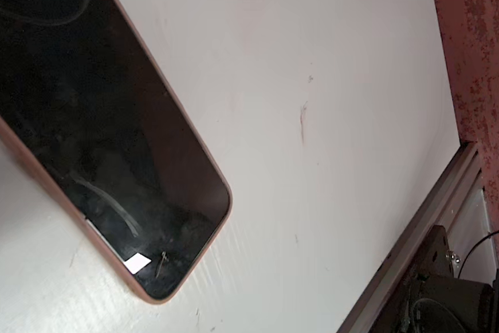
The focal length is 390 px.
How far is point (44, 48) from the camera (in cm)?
15.7
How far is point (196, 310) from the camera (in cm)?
21.2
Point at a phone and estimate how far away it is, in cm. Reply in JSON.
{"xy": [39, 46], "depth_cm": 15.6}
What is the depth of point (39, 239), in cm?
16.0
